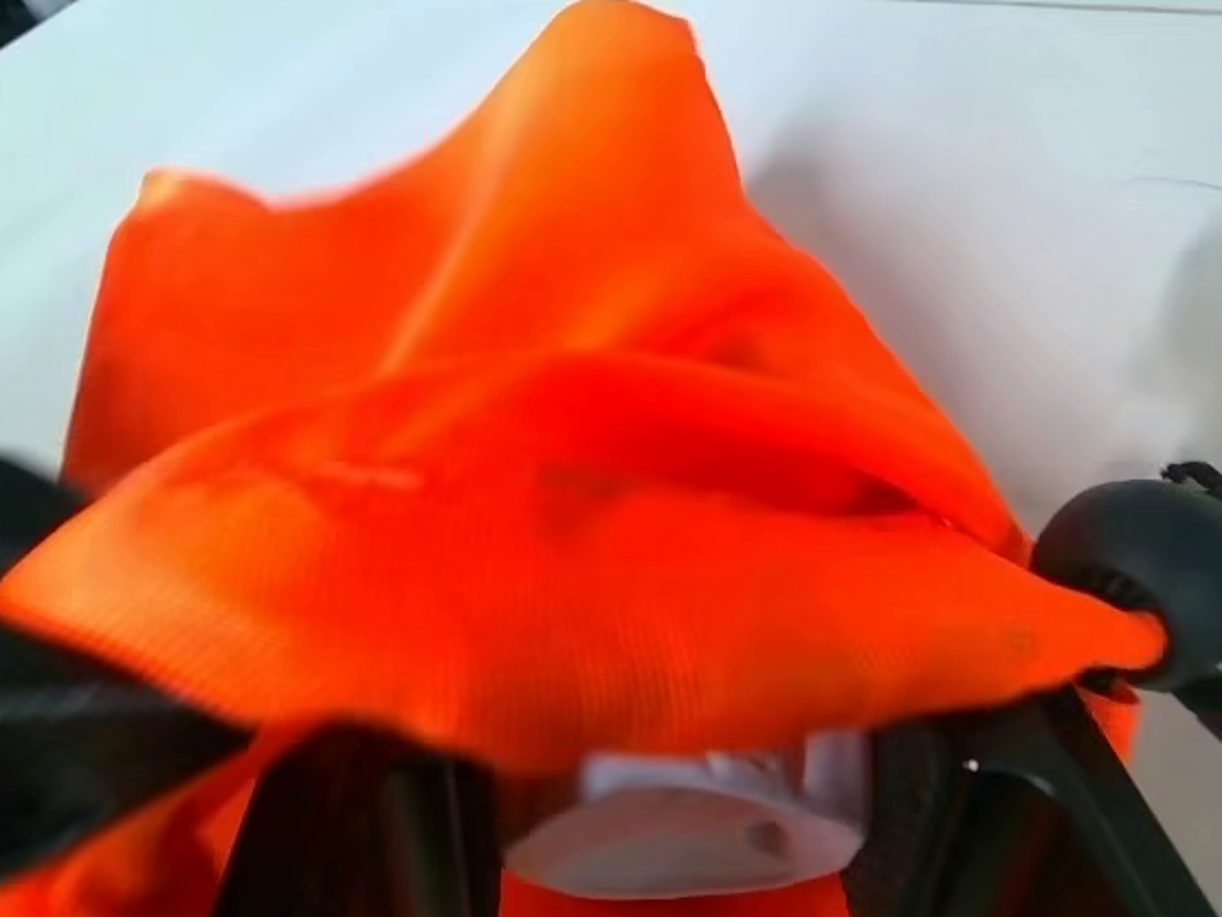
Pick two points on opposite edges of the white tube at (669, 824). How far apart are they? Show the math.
True span ≈ 2.9 cm
Edge pixels: (517, 841), (867, 804)
Span in pixels = √((867 − 517)² + (841 − 804)²) = 352 px
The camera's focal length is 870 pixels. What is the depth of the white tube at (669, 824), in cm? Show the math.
Distance from the camera = focal length × true span / span in pixels = 870 × 2.9 / 352 = 7.2 cm
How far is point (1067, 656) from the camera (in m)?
0.064
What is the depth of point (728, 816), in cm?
7.0
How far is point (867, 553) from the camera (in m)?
0.064
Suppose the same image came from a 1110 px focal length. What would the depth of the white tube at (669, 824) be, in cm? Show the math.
Distance from the camera = focal length × true span / span in pixels = 1110 × 2.9 / 352 = 9.1 cm
